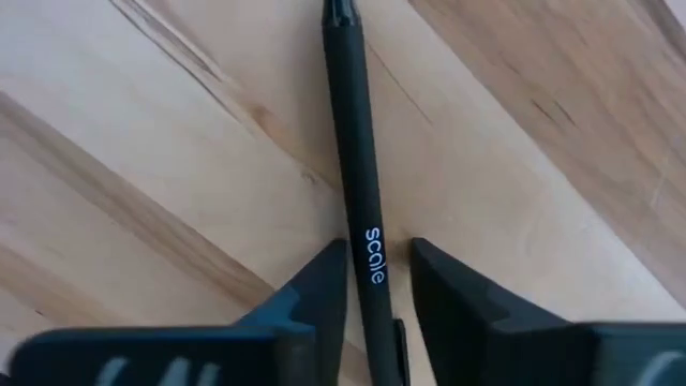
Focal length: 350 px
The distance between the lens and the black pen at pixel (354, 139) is 7.9 centimetres.
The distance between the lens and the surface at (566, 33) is 8.2 centimetres.
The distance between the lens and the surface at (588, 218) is 9.9 centimetres.
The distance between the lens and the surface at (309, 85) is 8.1 centimetres.
